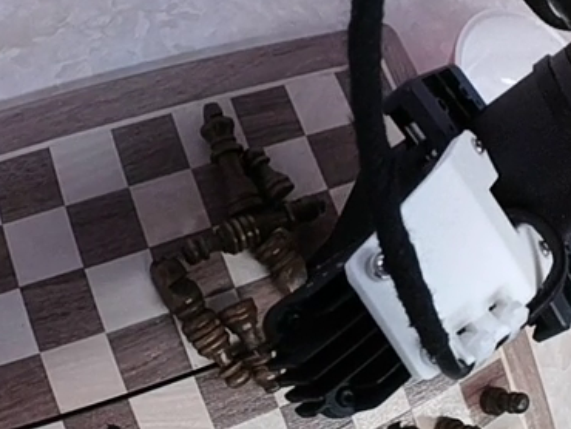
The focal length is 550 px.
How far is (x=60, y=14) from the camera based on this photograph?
27.8 centimetres

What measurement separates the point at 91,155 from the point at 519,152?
0.182 m

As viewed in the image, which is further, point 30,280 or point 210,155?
point 210,155

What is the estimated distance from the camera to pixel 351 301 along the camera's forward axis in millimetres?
132

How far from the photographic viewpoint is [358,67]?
0.100 m

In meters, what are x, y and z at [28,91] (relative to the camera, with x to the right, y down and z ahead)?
(-0.136, -0.065, 0.263)

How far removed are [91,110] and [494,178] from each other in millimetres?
183

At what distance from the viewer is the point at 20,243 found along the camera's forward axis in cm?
22.2

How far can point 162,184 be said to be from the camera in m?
0.247

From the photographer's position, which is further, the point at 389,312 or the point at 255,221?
the point at 255,221

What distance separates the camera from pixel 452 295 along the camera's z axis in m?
0.133

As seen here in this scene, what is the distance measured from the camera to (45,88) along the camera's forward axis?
0.874ft

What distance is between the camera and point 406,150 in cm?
17.6

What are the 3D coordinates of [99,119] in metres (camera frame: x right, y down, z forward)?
(-0.088, -0.045, 0.246)

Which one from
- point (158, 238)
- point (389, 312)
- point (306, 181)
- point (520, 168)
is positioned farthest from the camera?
point (306, 181)

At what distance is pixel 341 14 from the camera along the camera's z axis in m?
0.332

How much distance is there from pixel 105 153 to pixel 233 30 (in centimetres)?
11.6

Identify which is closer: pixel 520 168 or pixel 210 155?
pixel 520 168

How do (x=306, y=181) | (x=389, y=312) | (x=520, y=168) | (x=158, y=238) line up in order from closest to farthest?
(x=389, y=312) < (x=520, y=168) < (x=158, y=238) < (x=306, y=181)

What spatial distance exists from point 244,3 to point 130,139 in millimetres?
123

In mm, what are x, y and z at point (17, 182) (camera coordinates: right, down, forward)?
(-122, -14, 228)

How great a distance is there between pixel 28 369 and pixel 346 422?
146 millimetres

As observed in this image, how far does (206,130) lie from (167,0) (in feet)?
0.344
